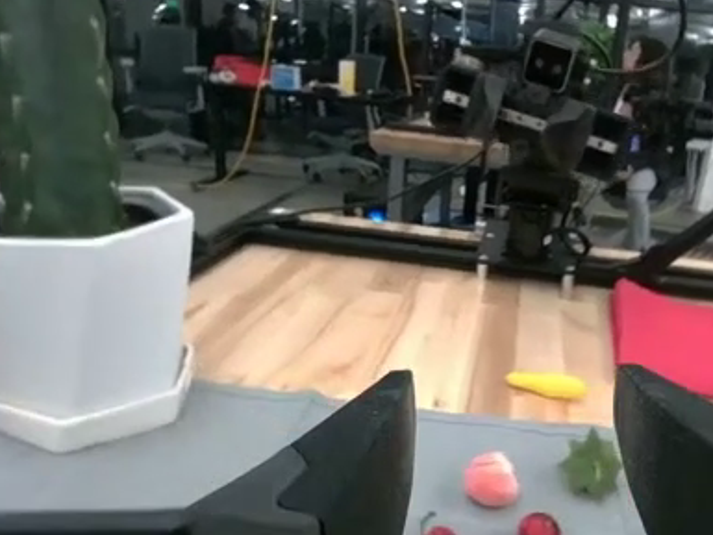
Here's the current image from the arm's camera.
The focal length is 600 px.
How much distance separates the camera from the surface at column 167, row 497? No need to be exact. Answer: 0.36 metres
Distance from the surface at column 230, row 6 to the surface at column 417, row 354? No need to be exact. Answer: 4.75 metres
Could you check which is nearer to the camera, the surface at column 212, row 304 or the surface at column 393, row 426? Answer: The surface at column 393, row 426
ok so the surface at column 230, row 6 and the surface at column 417, row 354, which one is further away from the camera in this shot Answer: The surface at column 230, row 6
Distance of the surface at column 141, row 248 from the lens? No need to be exact. Answer: 0.38 metres
Can you tell if the surface at column 187, row 423 is more than 0.2 metres away from the camera? Answer: Yep
